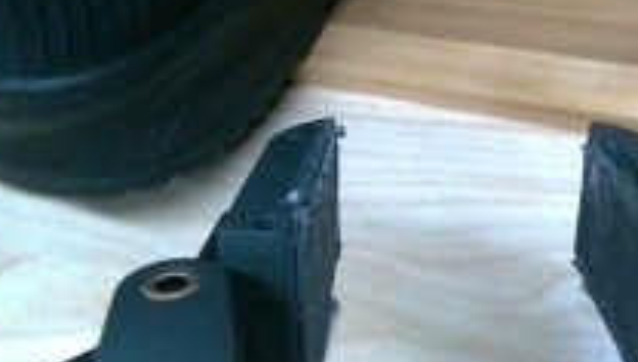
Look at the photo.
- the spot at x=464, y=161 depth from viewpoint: 18.8 centimetres
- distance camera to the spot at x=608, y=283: 9.5 centimetres
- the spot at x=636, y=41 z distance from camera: 18.8 centimetres
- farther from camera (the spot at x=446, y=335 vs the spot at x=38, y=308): The spot at x=38, y=308
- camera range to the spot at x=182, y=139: 19.0 centimetres
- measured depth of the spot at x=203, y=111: 19.2 centimetres
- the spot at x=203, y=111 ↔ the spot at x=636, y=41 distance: 12.9 centimetres
